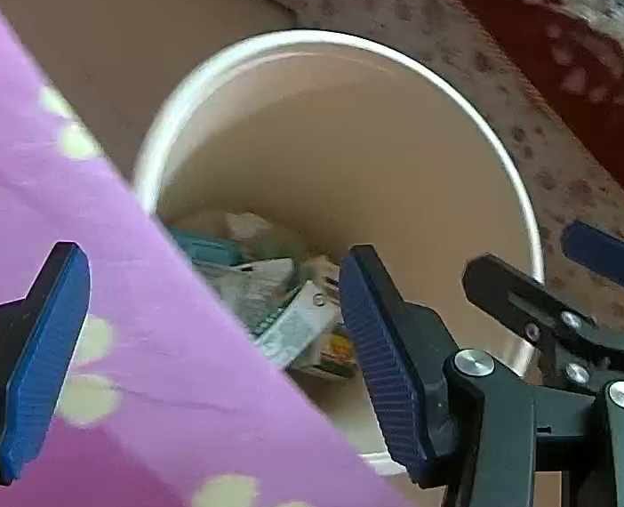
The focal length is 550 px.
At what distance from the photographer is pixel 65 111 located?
162mm

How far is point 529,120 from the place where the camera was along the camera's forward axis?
0.579 meters

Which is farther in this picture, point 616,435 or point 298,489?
point 298,489

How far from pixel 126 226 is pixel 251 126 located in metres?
0.244

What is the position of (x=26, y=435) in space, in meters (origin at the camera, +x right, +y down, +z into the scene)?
(-0.041, 0.030, 0.073)

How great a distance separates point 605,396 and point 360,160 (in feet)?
1.214

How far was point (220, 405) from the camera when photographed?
0.514 feet

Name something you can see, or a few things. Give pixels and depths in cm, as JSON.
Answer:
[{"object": "bin", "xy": [337, 44], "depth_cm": 33.2}]

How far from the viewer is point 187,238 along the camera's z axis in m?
0.481

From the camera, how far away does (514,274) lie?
7.14 inches

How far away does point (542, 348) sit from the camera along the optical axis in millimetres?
162

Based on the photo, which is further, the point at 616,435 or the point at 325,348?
the point at 325,348

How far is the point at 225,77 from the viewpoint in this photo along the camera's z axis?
297 millimetres

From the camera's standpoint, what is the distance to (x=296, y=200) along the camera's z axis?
1.659 ft

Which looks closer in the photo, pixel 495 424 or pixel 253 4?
pixel 495 424

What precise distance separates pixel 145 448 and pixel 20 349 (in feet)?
0.247

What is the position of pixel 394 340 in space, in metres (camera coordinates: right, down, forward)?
(0.014, 0.015, 0.095)

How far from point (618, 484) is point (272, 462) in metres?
0.113
